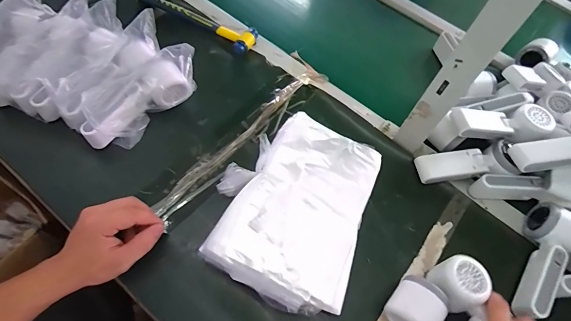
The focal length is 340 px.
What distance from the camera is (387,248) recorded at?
459mm

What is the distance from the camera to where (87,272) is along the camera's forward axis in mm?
366

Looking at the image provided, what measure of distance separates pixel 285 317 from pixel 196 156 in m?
0.25

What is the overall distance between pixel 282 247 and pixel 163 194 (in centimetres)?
18.3

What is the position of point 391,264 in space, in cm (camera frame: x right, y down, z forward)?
(14.1, 13.9, 44.9)

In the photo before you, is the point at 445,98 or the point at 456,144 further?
the point at 456,144

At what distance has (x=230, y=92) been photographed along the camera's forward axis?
568 mm

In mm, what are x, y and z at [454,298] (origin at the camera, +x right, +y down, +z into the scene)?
(197, 161, 394)

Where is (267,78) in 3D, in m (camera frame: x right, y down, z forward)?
(-0.031, -0.143, 0.592)

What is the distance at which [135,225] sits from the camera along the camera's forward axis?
0.39 m

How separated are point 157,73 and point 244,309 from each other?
33.9cm

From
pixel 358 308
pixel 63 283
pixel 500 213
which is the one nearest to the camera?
pixel 63 283

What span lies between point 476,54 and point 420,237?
248 millimetres

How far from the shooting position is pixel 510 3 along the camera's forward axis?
331 mm

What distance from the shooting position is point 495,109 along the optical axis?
0.55 meters

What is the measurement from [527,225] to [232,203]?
1.403ft

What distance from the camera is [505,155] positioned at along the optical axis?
1.670 ft

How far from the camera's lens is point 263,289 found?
0.39 metres

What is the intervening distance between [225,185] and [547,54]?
0.68 m

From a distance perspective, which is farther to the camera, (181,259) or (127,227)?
(181,259)

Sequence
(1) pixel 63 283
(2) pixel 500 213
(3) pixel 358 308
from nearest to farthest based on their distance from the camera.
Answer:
1. (1) pixel 63 283
2. (3) pixel 358 308
3. (2) pixel 500 213

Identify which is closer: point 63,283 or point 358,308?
point 63,283

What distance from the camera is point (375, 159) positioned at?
1.538ft
